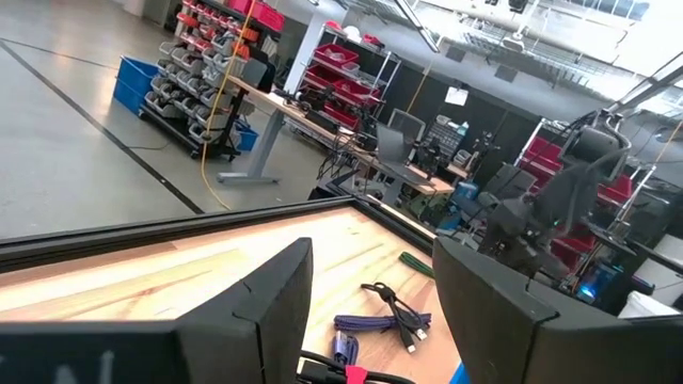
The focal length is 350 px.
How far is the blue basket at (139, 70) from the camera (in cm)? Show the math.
True span ≈ 49.3 cm
Edges: (127, 108), (140, 60)
Span in the image = sqrt((140 - 127)^2 + (108 - 60)^2) = 50 px
Distance = focal length * true span / span in the image = 350 * 49.3 / 50 = 345.1 cm
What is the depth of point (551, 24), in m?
3.963
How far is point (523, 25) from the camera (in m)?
4.109
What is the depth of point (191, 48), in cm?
325.5
